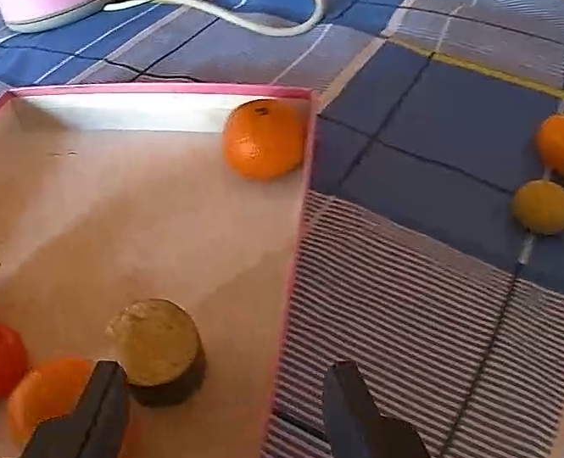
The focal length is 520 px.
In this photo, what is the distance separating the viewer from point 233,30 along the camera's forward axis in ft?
1.228

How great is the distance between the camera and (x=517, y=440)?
6.28 inches

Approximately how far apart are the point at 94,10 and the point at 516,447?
469 mm

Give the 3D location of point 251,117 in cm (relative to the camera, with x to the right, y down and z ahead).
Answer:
(-1.4, -5.1, 23.7)

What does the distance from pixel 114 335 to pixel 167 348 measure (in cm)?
1.9

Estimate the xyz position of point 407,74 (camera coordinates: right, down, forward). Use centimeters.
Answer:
(8.2, -9.8, 31.7)

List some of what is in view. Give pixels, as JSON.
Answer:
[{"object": "shallow pink-rimmed tray", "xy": [279, 321]}]

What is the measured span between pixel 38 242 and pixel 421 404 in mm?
183

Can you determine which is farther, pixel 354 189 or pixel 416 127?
pixel 416 127

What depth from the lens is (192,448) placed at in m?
0.161

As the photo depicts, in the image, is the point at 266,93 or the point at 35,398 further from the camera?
the point at 266,93

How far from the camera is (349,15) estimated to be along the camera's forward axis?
1.228ft

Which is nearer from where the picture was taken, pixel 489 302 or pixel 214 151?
pixel 489 302

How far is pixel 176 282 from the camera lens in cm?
21.1

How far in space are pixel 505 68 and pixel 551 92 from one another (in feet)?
0.119

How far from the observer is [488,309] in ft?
0.652

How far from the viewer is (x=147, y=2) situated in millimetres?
438

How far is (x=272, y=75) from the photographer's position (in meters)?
0.324
